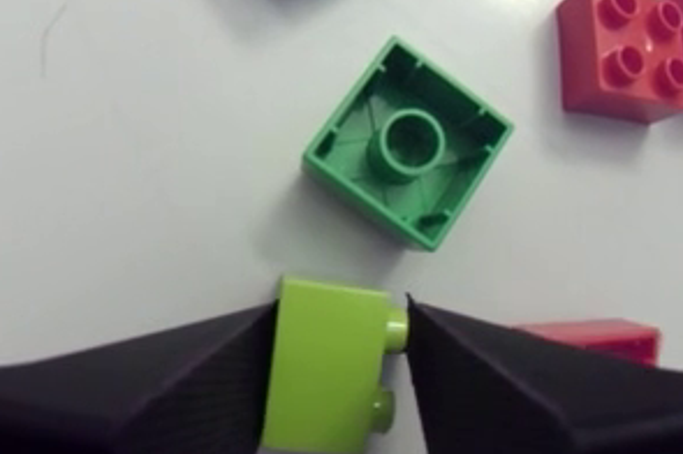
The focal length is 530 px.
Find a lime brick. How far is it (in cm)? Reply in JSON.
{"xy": [327, 376], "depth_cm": 9.2}
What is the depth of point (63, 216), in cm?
11.4
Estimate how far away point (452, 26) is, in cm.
13.0
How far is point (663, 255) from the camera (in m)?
0.13
